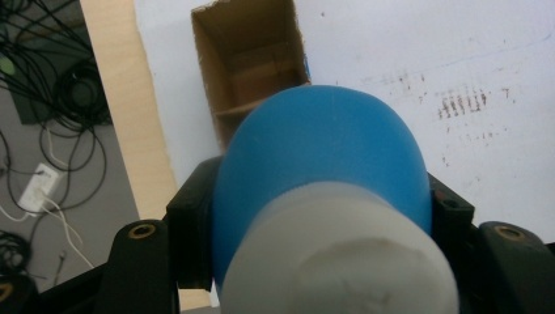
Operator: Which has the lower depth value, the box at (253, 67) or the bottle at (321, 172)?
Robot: The bottle.
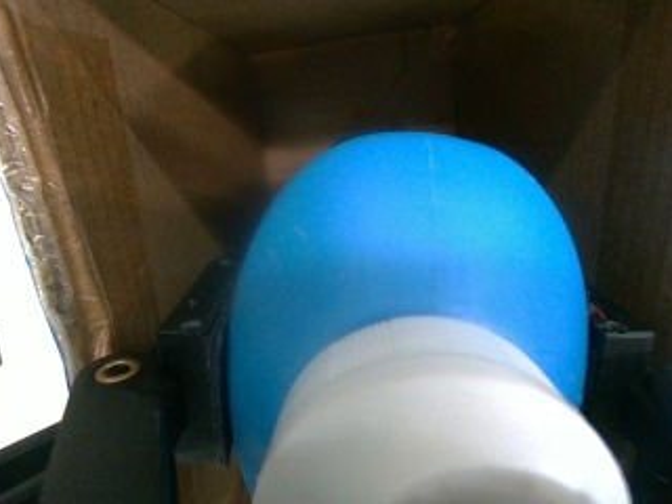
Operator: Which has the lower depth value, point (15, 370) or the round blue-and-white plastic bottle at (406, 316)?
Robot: The round blue-and-white plastic bottle at (406, 316).
